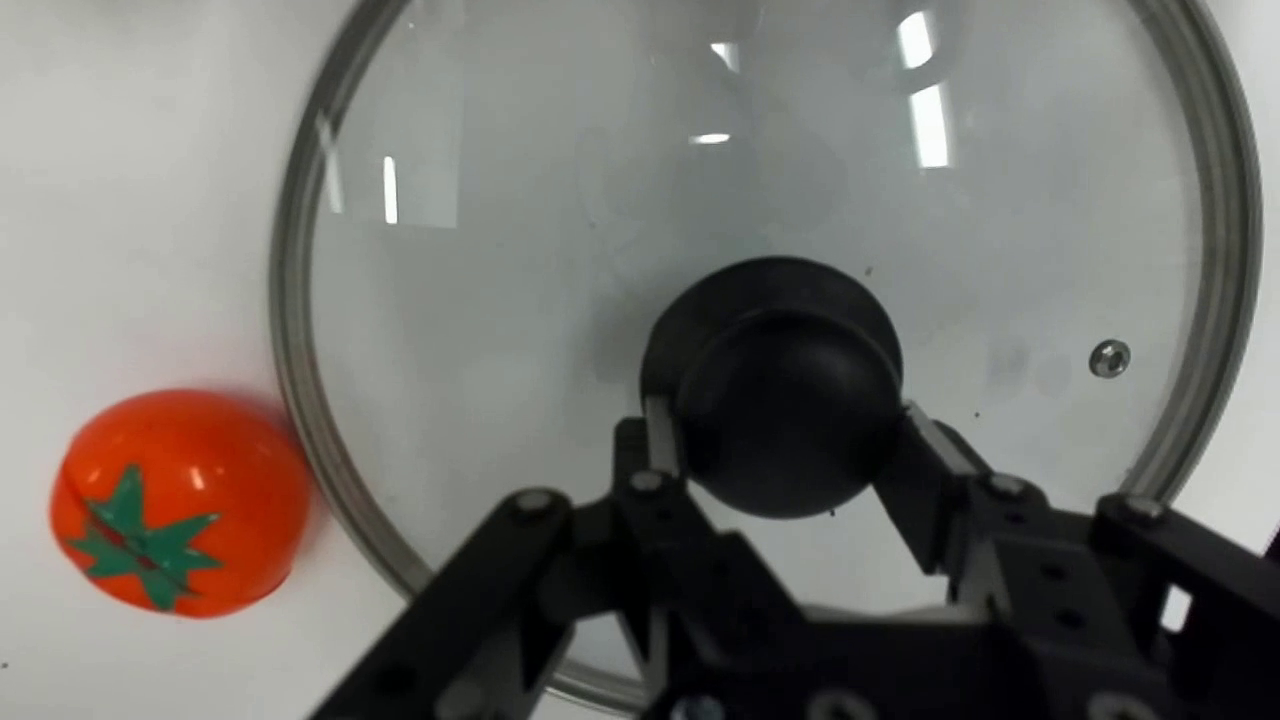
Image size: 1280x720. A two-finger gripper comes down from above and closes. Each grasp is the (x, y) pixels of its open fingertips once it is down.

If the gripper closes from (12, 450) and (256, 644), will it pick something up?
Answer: No

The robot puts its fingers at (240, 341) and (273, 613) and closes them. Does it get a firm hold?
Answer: Yes

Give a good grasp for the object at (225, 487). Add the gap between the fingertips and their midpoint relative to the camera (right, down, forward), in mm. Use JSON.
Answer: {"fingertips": [[84, 374], [337, 576]], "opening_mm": 85, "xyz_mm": [-117, 33, 203]}

